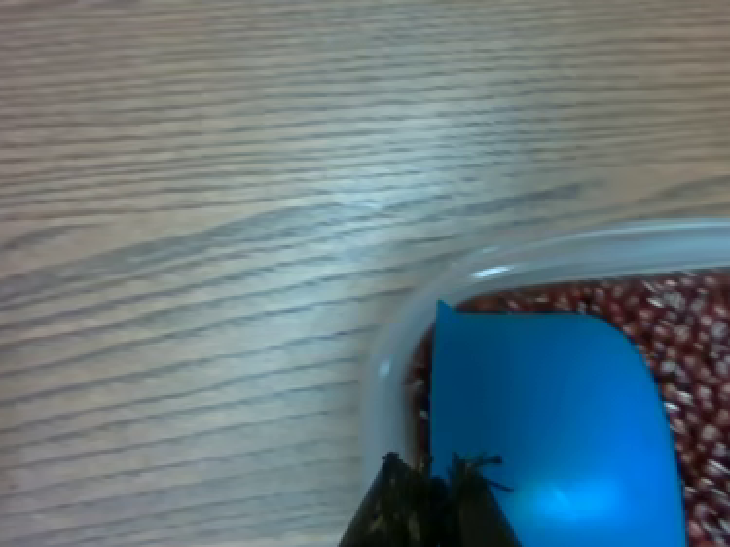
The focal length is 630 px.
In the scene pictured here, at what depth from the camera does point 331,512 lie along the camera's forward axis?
234 millimetres

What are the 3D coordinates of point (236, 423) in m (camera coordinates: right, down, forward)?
(-0.045, 0.054, 0.236)

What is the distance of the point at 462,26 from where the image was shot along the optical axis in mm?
231

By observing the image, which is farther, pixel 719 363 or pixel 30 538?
pixel 30 538

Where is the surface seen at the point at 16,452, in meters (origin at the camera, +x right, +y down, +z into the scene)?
(-0.122, 0.064, 0.242)

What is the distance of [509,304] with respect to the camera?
201 millimetres

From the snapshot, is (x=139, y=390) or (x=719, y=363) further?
(x=139, y=390)

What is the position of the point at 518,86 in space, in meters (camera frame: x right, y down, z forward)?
(0.058, -0.070, 0.230)

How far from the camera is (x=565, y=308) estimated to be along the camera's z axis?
0.650ft

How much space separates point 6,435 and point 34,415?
0.46 inches

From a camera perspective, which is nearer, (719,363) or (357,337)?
(719,363)

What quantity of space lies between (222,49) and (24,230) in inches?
3.78

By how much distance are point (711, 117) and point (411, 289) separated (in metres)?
0.132

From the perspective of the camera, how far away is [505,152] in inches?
9.06

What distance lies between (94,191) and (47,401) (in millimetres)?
77

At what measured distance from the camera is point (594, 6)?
0.748 feet

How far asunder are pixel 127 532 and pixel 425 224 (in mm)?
154

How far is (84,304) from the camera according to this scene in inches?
9.45

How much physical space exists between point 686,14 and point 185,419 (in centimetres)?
24.0

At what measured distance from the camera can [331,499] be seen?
0.234m

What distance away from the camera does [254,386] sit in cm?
23.6
